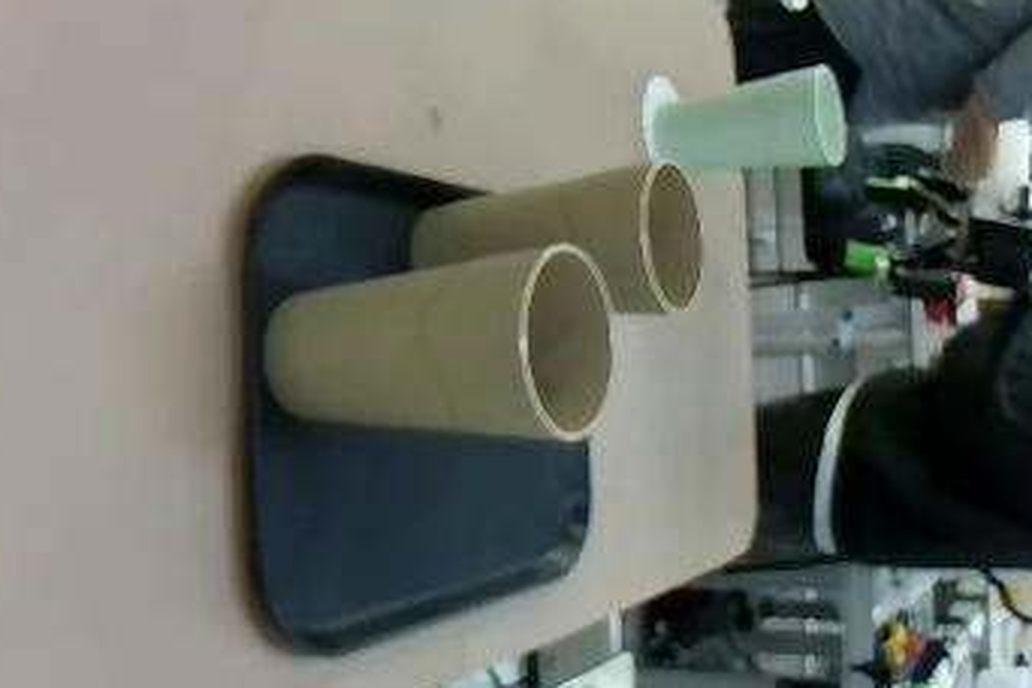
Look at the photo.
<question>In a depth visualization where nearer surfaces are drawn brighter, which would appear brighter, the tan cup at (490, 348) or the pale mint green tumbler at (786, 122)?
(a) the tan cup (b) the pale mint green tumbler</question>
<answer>a</answer>
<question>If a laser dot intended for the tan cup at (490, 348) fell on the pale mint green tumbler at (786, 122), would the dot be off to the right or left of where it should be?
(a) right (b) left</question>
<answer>a</answer>
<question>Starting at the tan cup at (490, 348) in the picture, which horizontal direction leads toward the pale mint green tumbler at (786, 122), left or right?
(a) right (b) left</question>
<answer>a</answer>
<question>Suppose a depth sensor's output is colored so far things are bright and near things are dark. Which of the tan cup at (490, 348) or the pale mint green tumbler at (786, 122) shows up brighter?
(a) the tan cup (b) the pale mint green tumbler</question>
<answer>b</answer>
